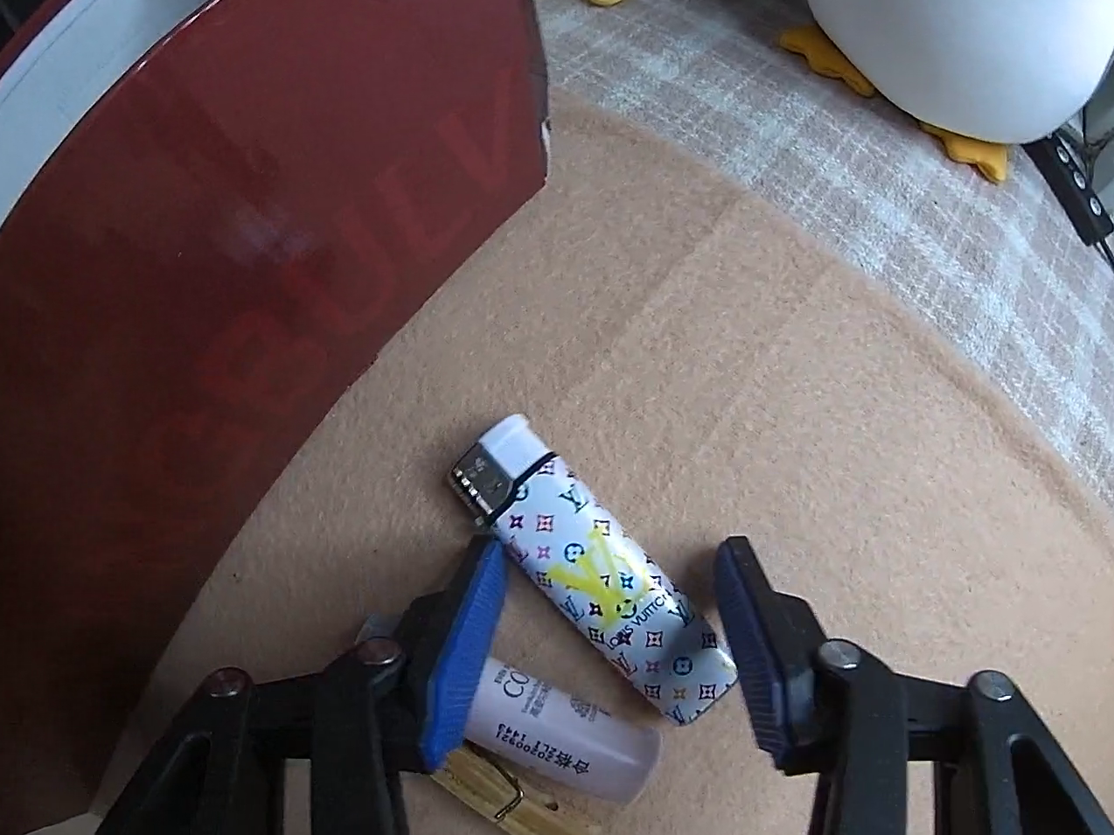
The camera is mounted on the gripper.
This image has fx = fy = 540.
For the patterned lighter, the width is 2.2 cm.
